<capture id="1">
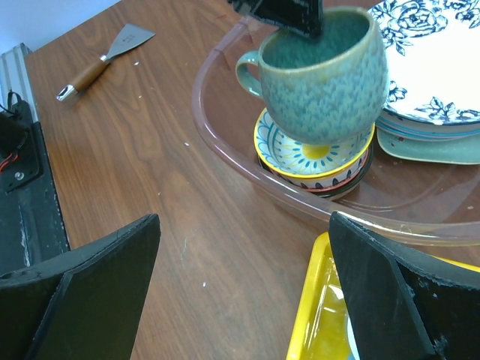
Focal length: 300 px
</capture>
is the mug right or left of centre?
right
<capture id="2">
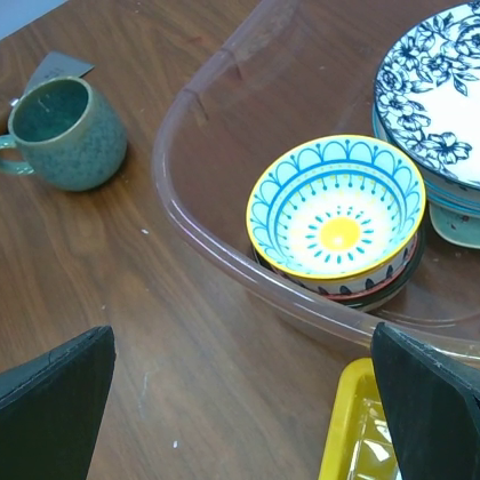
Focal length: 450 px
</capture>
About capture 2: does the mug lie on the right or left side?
left
